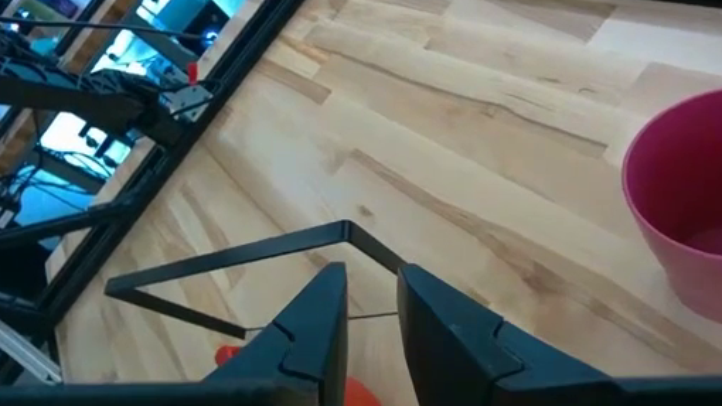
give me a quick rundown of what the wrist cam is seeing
The camera looks down at a light wood tabletop with black gripper fingers at the bottom edge. A pink container sits at the right, a thin black angular frame is near the fingers, and something red is partly hidden behind them. Past the table edge at upper left there are cables and dark equipment.
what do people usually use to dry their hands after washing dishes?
A dish towel.
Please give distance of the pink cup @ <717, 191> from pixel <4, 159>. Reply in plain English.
The 3D distance between the pink cup @ <717, 191> and pixel <4, 159> comes to 73.3 inches.
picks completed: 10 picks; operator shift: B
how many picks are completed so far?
10 picks are completed so far.
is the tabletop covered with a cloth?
No, it's bare wood.
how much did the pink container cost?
Can't tell from the photo.
